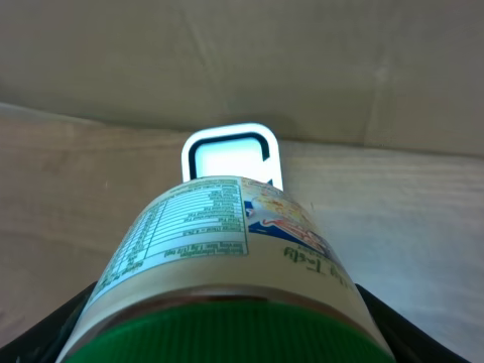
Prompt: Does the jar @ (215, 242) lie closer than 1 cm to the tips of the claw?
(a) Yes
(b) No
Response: b

